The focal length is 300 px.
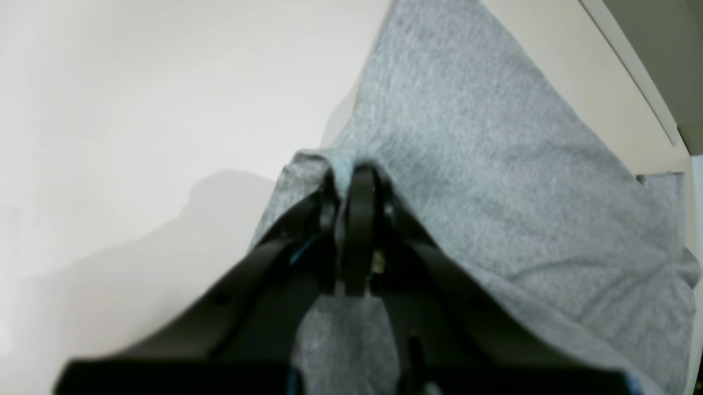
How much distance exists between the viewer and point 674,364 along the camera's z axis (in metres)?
0.327

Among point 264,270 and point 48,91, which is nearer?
point 264,270

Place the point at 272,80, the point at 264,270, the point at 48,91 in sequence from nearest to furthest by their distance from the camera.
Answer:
the point at 264,270 < the point at 48,91 < the point at 272,80

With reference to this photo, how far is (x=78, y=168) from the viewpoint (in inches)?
4.57

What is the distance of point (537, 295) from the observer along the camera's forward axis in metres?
0.236

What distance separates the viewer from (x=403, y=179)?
185mm

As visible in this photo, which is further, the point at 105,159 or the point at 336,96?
the point at 336,96

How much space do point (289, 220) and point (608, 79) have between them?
0.428 meters

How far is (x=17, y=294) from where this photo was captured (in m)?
0.105

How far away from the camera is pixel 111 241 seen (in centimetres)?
11.9

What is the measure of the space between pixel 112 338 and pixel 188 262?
0.038 meters

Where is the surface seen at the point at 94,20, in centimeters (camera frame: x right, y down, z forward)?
(-10.9, -7.5, 12.2)

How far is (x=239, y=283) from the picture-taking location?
6.6 centimetres

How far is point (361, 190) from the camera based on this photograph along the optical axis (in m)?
0.101

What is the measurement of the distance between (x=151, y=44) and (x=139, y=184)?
6.3 centimetres

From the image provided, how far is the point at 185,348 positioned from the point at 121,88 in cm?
12.6

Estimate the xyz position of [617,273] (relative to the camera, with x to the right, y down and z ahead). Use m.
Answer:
(0.264, 0.074, 0.299)

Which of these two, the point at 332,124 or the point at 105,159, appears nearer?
the point at 105,159

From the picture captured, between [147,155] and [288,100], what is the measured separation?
0.232 ft

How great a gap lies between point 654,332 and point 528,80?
0.313 m

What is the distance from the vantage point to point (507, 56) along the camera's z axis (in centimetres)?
24.7

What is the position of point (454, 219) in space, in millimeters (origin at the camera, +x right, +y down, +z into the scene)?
(67, 13, 206)

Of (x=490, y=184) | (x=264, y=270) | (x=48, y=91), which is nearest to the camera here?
(x=264, y=270)
